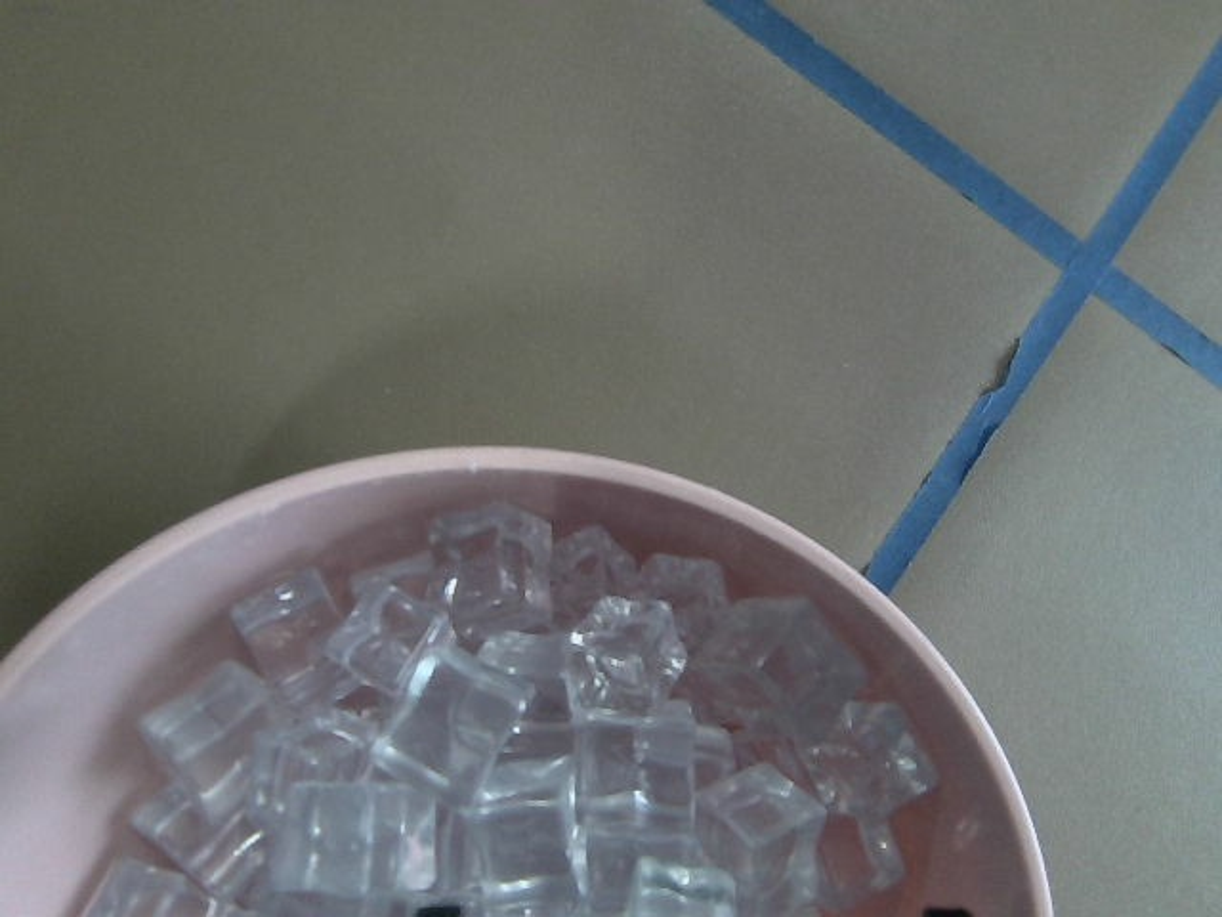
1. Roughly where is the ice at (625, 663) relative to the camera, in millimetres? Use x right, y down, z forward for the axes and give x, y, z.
(3, 44, 185)
